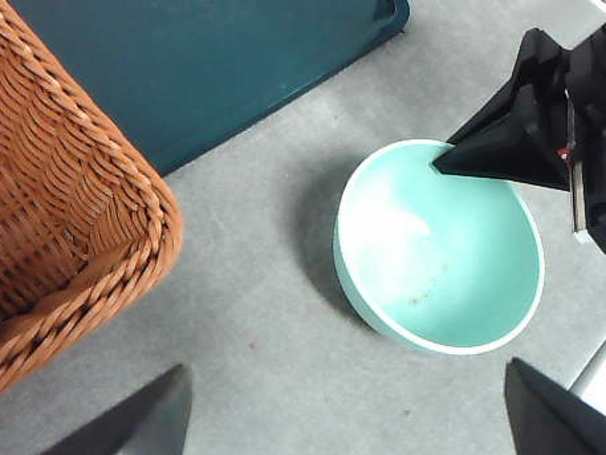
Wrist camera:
### In this photo, does pixel 295,82 lie less than 800 millimetres from the point the shot was taken from? True or false?
True

### What distance separates pixel 45,305 from the camera in mm? Reply in plain English.
I'd estimate 264 millimetres.

### If I'm looking through this camera, how far away is pixel 195,24 in mm? Reply in plain English.
It's about 388 millimetres away.

### Please estimate how far pixel 105,198 lies from pixel 295,82. [mm] Reply in plain English.
I get 159 millimetres.

### how far behind pixel 105,198, depth-wise, is pixel 539,315 in mm? Reply in plain English.
97 millimetres behind.

### From where this photo was taken, how far away is pixel 516,94 in mm? Reply in plain English.
Close to 319 millimetres.

### If I'm looking through this camera, how far away is pixel 325,55 in mm? Reply in plain English.
Approximately 409 millimetres.

